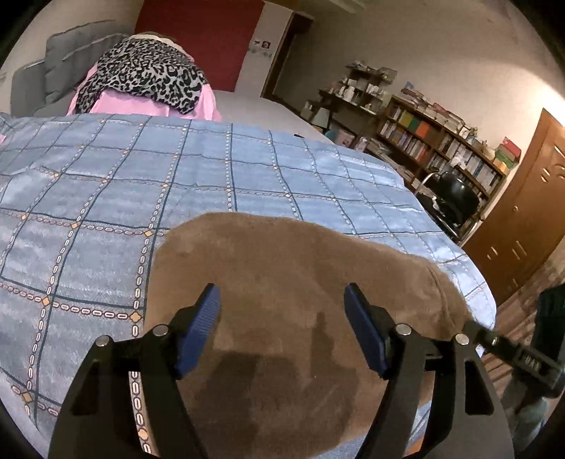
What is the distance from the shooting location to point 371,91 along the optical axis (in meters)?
2.409

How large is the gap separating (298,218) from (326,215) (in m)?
0.079

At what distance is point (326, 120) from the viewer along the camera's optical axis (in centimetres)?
330.3

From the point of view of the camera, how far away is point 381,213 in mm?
571

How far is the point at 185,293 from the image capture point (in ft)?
0.460

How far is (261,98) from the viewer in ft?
7.792

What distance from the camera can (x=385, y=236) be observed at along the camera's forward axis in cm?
48.8

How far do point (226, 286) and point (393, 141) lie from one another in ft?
9.062

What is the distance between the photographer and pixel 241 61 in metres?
2.530

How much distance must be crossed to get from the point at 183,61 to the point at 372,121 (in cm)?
233.3

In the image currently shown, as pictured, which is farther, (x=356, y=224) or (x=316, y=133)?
(x=316, y=133)

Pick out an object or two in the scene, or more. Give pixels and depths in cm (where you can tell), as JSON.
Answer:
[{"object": "blue checked bedspread", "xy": [106, 198], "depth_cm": 27.7}, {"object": "wooden door", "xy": [523, 219]}, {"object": "brown fleece pants", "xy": [283, 282], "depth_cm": 16.3}, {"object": "leopard-print cloth", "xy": [148, 71], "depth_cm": 62.8}, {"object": "black chair", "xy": [456, 201], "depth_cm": 134.2}]

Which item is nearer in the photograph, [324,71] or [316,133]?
[316,133]

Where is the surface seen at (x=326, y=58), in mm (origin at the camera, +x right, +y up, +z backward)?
(898, 3356, -3151)

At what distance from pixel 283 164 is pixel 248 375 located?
551mm

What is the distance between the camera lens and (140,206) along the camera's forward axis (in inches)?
11.75

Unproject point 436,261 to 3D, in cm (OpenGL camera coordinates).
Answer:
(43.0, -8.2, -48.3)

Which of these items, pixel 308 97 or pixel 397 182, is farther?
pixel 308 97
